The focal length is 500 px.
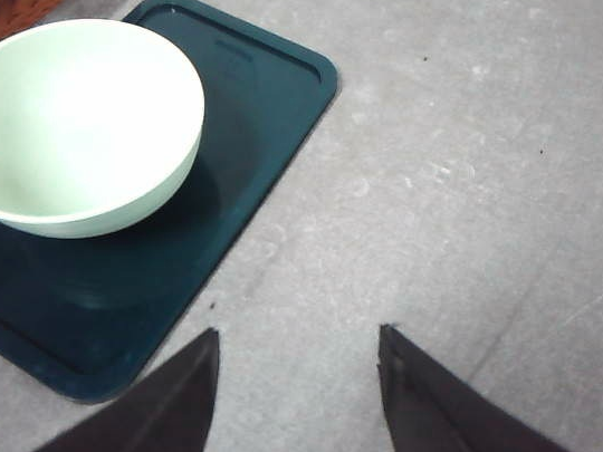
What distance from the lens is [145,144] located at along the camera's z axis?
31.1 cm

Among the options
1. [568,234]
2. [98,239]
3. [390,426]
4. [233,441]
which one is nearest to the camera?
[390,426]

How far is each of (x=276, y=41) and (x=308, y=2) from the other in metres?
0.06

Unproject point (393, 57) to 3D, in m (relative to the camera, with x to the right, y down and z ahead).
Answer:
(0.069, -0.126, 0.377)

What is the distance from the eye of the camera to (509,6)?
412 mm

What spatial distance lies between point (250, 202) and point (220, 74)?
0.11m

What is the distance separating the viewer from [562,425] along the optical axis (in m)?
0.26

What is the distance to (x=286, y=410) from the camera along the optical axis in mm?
256

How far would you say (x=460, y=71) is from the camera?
1.226 feet

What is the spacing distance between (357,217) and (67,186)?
174 millimetres

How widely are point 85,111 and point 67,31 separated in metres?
0.05

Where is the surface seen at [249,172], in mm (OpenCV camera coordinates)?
(-33, -34, 318)

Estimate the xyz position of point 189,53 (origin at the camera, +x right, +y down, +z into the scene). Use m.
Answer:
(-0.081, -0.125, 0.363)

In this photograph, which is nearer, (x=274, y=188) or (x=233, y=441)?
(x=233, y=441)

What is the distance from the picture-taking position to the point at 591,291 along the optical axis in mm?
296

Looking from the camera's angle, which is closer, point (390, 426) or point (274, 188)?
point (390, 426)

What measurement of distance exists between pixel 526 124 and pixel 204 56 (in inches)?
9.12

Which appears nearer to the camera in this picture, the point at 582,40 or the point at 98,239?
the point at 98,239

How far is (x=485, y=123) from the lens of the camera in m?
0.35

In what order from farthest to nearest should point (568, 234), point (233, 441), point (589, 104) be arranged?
1. point (589, 104)
2. point (568, 234)
3. point (233, 441)

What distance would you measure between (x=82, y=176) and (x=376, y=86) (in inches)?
8.16

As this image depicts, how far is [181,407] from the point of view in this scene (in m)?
0.09

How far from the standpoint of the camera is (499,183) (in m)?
0.33
